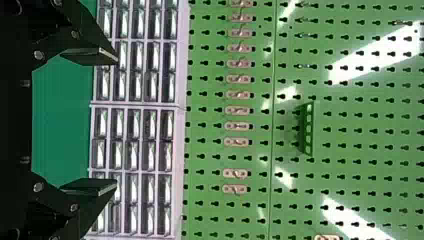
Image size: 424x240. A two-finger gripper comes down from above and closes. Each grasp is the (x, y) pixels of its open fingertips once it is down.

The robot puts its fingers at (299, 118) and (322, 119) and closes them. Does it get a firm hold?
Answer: Yes

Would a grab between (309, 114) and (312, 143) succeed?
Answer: No

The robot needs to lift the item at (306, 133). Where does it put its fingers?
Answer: [[299, 119], [322, 137]]

